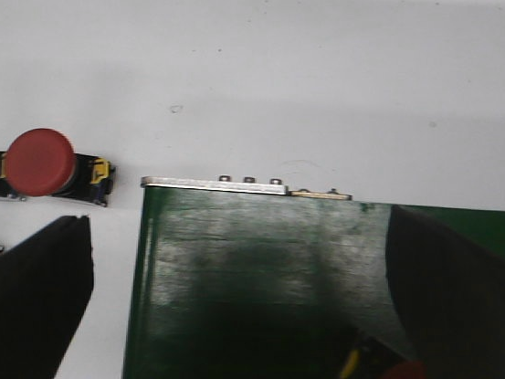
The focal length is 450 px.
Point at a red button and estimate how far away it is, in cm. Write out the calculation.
Position in the image: (39, 163)
Edges: (5, 162), (75, 162)
Apparent span = 75 − 5 = 70 px
True span ≈ 3.6 cm
Distance = focal length × true span ÷ apparent span = 450 × 3.6 ÷ 70 = 23.1 cm
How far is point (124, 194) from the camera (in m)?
0.312
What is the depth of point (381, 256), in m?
0.226
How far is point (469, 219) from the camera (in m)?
0.227
